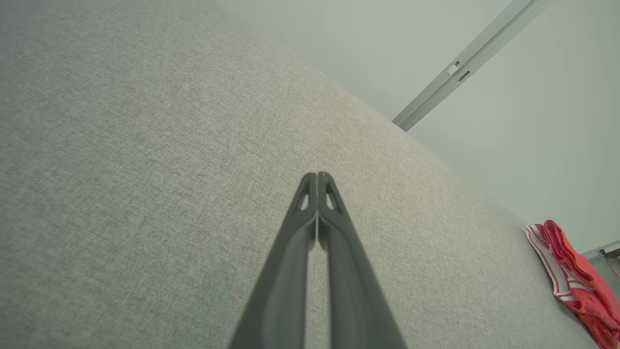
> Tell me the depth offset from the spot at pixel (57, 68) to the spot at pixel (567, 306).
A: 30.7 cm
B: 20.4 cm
B
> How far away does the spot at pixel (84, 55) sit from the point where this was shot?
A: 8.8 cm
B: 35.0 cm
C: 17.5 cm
C
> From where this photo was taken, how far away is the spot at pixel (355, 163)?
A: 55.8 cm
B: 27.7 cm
B
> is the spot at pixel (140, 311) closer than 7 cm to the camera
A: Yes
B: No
B
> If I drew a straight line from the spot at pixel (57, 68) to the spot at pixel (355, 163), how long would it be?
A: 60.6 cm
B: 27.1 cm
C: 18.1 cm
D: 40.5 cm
B
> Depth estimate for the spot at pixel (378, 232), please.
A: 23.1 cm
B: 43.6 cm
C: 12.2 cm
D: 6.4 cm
A
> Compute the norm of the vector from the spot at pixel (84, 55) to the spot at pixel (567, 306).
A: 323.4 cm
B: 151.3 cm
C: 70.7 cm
C
